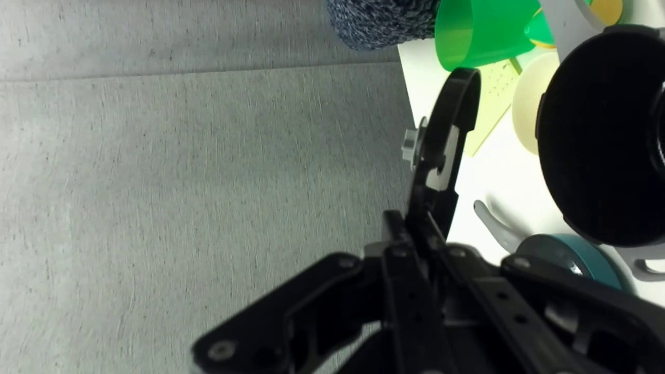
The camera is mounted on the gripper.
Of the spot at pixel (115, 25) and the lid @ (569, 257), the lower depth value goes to the lid @ (569, 257).
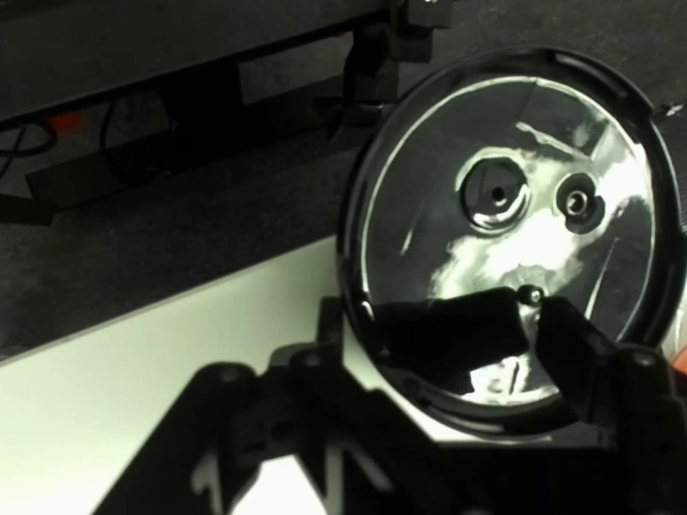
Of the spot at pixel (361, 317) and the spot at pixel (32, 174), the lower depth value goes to the spot at pixel (361, 317).
